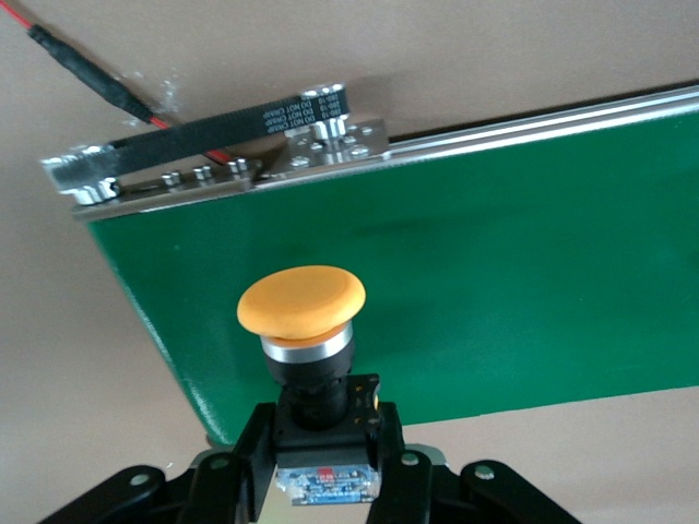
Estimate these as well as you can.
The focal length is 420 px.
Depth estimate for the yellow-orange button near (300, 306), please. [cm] 12.1 cm
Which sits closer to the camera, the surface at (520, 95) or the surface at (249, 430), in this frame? the surface at (249, 430)
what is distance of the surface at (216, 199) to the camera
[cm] 16.9 cm
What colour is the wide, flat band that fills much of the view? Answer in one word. Green
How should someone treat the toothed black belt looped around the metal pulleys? Keep fingers clear while it moves
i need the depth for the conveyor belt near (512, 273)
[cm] 18.5 cm
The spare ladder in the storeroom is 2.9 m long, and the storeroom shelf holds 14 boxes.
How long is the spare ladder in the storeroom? 2.9 m
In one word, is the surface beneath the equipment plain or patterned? Plain
